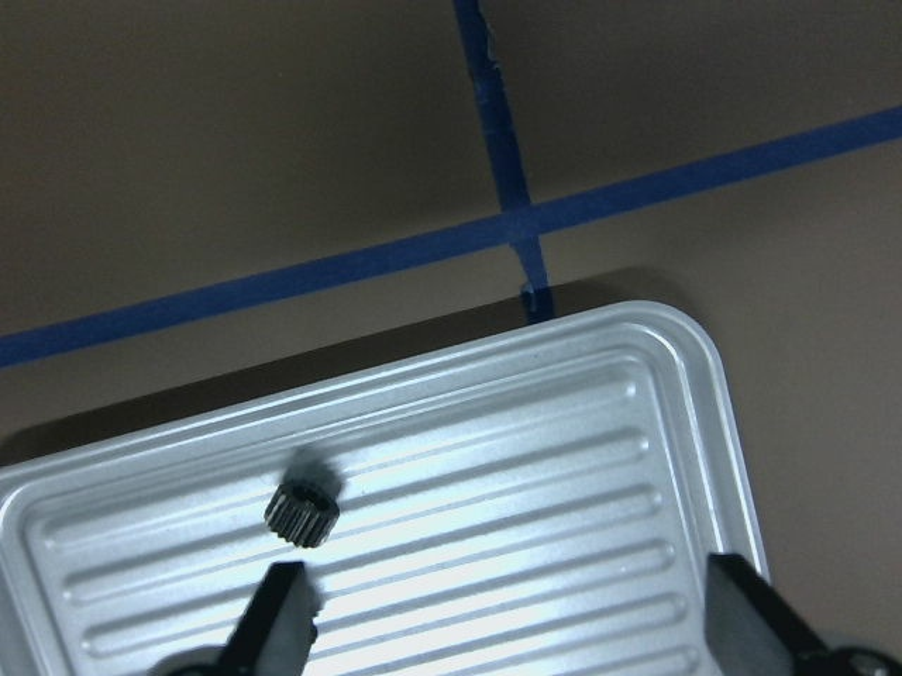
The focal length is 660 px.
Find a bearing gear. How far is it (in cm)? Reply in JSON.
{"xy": [303, 513], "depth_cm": 21.0}
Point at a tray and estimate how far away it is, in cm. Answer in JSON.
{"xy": [691, 368], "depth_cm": 21.3}
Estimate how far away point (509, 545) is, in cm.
22.6
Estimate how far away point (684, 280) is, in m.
0.219
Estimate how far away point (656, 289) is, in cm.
21.9
